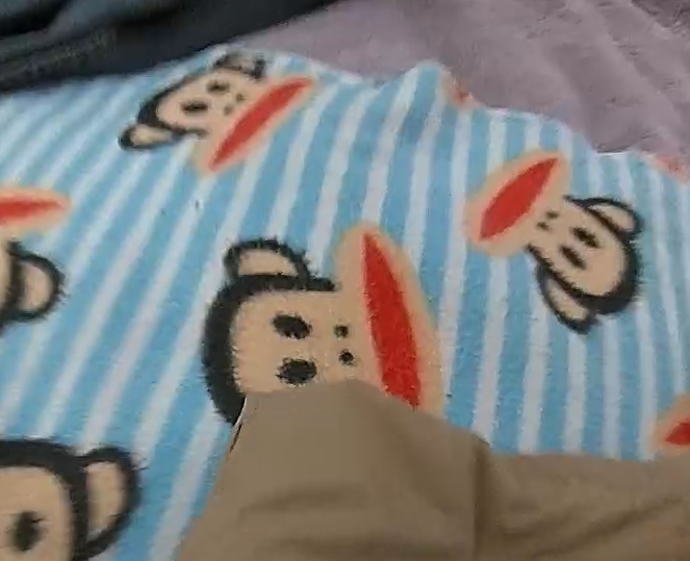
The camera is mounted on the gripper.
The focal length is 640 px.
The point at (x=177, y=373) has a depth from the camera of 179 mm.
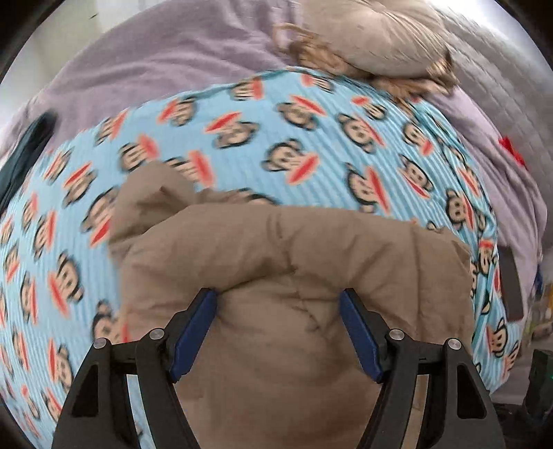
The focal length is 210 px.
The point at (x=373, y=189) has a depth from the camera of 279 mm.
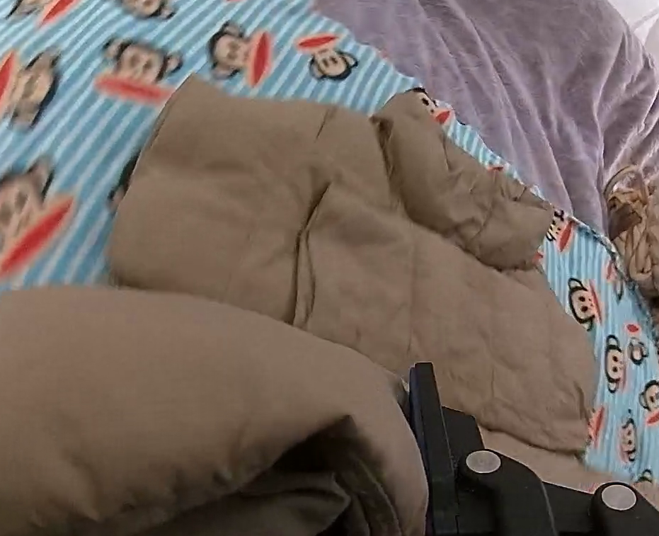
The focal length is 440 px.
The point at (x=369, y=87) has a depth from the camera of 484 mm.
